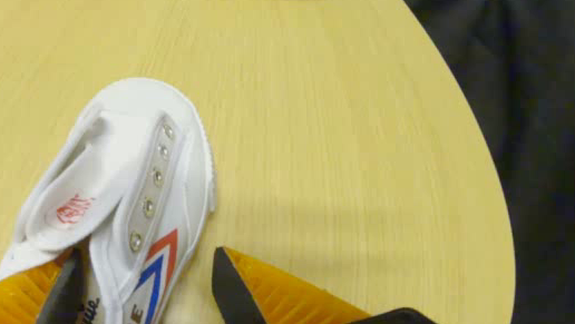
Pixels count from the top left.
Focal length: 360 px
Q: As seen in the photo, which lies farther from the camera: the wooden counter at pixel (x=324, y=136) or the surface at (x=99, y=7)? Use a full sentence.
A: Out of the wooden counter at pixel (x=324, y=136) and the surface at (x=99, y=7), the one further from the camera is the surface at (x=99, y=7).
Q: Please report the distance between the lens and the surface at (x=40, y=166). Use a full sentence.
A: Along the camera's viewing axis, the surface at (x=40, y=166) is 18.1 cm out.
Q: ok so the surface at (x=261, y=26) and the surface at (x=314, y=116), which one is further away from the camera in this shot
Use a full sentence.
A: From the camera's viewpoint, the farther of the surface at (x=261, y=26) and the surface at (x=314, y=116) is the surface at (x=261, y=26).
